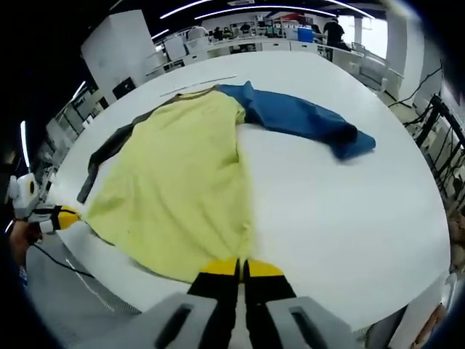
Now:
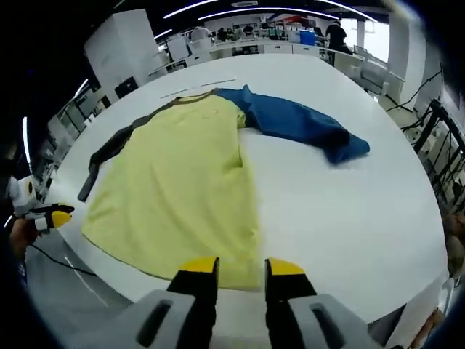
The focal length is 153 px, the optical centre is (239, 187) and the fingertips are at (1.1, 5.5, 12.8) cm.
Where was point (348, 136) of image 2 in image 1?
[356, 131]
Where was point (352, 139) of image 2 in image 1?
[359, 134]
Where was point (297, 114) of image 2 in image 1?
[301, 110]
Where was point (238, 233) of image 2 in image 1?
[232, 229]
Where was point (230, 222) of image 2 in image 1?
[225, 217]
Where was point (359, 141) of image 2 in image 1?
[365, 137]
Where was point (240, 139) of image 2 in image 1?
[238, 135]
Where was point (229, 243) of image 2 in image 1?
[223, 239]
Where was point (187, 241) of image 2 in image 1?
[183, 237]
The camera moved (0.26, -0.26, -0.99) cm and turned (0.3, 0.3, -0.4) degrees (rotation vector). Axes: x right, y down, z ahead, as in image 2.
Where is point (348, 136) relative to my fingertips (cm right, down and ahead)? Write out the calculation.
Same point in image 1: (356, 131)
Lens distortion: too large to triangulate
Depth ≈ 15.3 cm
Right of the camera ≈ 14.2 cm
Down from the camera ≈ -6.6 cm
Offset = (right, down, depth) − fingertips = (14.2, -6.6, 15.3) − (1.1, 5.5, 12.8) = (13.1, -12.1, 2.5) cm
Between the fingers? no
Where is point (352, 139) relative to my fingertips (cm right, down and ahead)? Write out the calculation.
Same point in image 1: (359, 134)
Lens distortion: too large to triangulate
Depth ≈ 17.8 cm
Right of the camera ≈ 17.2 cm
Down from the camera ≈ -7.3 cm
Offset = (right, down, depth) − fingertips = (17.2, -7.3, 17.8) − (1.1, 5.5, 12.8) = (16.1, -12.8, 5.0) cm
Between the fingers? no
